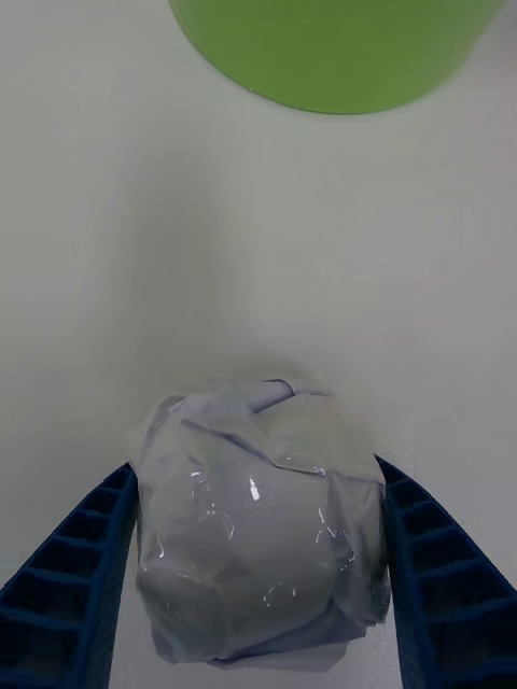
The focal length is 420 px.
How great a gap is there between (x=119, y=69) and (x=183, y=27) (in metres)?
0.034

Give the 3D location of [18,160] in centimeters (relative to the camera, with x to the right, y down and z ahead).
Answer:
(-9.5, -7.4, 16.7)

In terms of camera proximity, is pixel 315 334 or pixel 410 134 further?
pixel 410 134

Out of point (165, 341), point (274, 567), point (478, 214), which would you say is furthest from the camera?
point (478, 214)

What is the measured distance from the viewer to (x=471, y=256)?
171 millimetres

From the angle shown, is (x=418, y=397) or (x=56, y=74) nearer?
(x=418, y=397)

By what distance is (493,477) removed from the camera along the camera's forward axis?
5.83 inches

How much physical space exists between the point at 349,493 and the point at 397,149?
0.493 ft

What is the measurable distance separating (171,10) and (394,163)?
0.121m

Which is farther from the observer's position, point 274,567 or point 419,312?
point 419,312

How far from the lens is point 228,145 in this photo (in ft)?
0.576

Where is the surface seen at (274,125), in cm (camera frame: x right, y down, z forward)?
(0.7, -9.4, 17.9)

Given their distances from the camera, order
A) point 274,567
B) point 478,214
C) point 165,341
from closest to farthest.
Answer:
point 274,567 → point 165,341 → point 478,214

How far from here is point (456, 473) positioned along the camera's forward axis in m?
0.148

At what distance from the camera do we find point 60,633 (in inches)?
3.17

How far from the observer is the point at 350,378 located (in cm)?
15.3

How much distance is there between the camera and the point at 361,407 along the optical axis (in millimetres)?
151

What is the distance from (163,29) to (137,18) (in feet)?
0.041

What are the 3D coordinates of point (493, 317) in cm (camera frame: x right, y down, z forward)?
(9.3, -1.2, 16.4)

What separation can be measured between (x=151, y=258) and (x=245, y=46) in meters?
0.089

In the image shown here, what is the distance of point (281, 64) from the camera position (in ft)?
0.527

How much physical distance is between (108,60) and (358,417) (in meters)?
0.182

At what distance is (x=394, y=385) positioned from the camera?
0.505 ft
